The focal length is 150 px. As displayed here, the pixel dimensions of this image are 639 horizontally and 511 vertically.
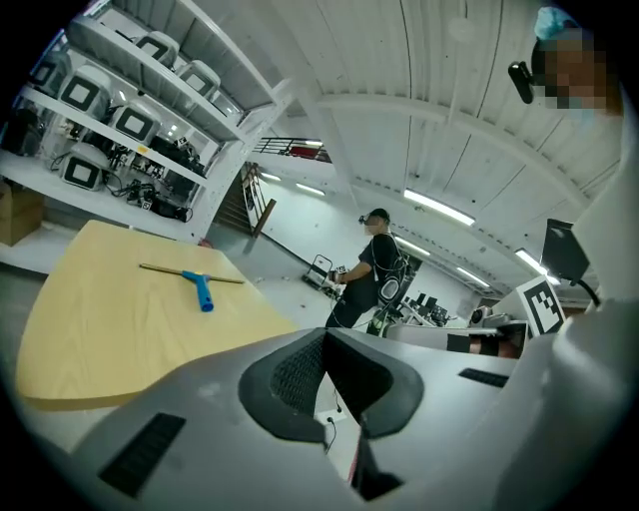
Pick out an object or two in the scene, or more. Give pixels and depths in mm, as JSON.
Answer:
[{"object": "squeegee", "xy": [198, 284], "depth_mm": 333}]

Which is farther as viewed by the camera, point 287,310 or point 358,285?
point 287,310

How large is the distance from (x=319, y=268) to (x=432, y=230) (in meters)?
3.117

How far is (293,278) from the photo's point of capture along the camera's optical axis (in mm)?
3577

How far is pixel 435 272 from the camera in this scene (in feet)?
13.893

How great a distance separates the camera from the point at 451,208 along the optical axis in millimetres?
1758

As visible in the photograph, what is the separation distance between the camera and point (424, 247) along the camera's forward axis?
159.35 inches

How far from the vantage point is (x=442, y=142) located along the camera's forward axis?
1305mm

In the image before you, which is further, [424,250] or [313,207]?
[313,207]

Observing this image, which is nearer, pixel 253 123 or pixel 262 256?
pixel 253 123

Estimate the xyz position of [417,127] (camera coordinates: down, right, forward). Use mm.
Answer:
(-1571, 1181, 1348)

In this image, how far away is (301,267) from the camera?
14.737 ft

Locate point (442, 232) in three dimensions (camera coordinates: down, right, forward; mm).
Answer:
(-564, 3009, 3175)

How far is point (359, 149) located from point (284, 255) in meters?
3.534

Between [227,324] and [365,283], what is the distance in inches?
41.85

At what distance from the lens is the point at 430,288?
4224 millimetres

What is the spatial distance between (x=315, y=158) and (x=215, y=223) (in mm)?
3440

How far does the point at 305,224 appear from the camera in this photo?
16.802ft
